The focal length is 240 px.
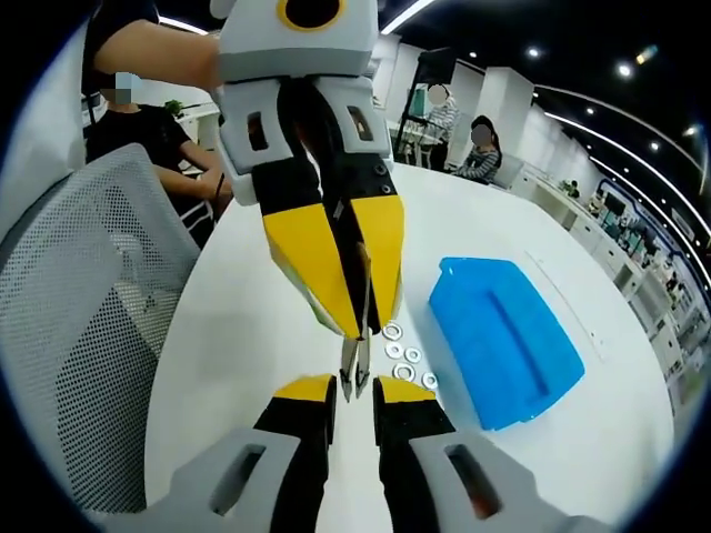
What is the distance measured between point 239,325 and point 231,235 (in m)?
0.143

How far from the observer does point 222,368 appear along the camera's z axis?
0.487ft

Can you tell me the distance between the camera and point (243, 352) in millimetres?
164

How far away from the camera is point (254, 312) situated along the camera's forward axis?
0.196 meters

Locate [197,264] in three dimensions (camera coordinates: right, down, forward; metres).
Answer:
(-0.181, -0.007, 0.221)

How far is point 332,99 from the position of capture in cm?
9.2

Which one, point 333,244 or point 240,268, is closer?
point 333,244

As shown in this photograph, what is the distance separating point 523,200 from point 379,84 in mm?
3979

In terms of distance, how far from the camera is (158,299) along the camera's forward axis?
19.1cm

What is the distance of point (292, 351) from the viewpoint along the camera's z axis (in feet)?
0.575

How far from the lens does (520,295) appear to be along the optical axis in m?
0.231

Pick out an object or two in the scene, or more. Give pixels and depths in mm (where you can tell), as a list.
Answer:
- blue container (506, 339): 219 mm
- thin metal tweezers (363, 358)
- mesh office chair (78, 322)

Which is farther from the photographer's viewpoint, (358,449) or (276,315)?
(276,315)

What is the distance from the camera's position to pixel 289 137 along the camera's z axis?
0.082 metres

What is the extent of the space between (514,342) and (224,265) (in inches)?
13.29

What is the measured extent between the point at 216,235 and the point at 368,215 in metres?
0.264

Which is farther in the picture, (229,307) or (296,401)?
(229,307)

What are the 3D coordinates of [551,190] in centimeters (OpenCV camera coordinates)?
(250.6, -104.3, 211.6)
